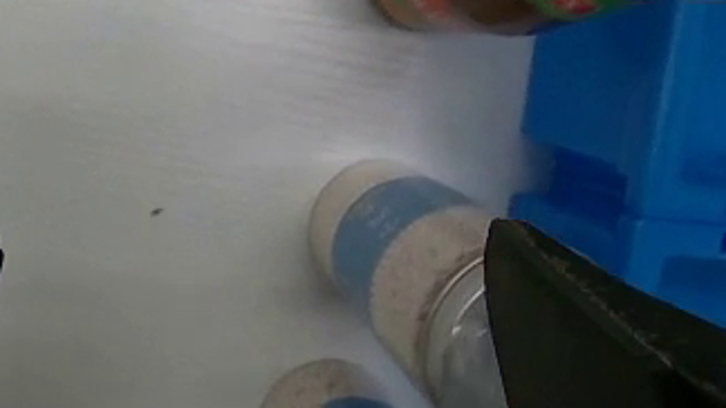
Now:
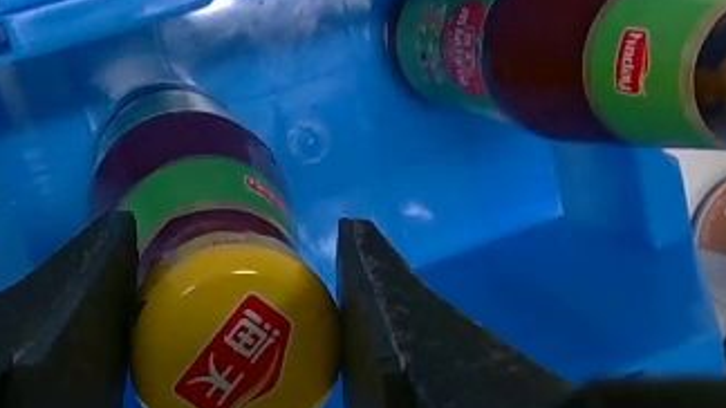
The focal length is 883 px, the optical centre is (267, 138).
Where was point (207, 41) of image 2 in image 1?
out of view
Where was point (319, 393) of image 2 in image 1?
moved
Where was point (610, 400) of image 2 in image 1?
on the gripper
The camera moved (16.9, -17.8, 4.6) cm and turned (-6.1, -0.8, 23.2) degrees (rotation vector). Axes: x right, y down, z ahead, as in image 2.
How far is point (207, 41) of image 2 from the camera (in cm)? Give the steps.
In image 1: out of view, so can't triangulate
Estimated depth ≈ 31.2 cm
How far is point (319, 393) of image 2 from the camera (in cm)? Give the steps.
In image 1: it moved, so can't triangulate
Estimated depth ≈ 13.4 cm
